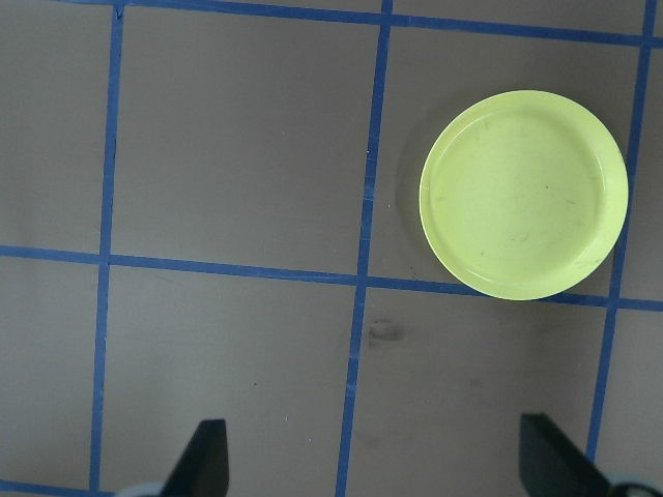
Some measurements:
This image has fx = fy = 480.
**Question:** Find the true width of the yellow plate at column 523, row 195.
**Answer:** 185 mm

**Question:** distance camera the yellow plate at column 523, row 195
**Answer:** 440 mm

